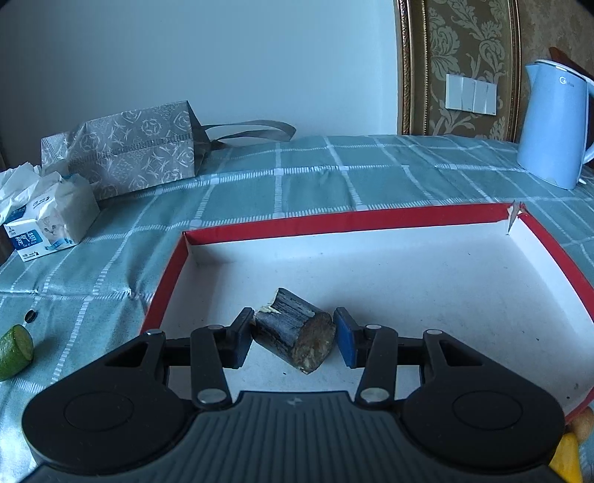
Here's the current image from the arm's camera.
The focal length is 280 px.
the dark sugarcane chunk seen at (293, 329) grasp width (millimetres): 30
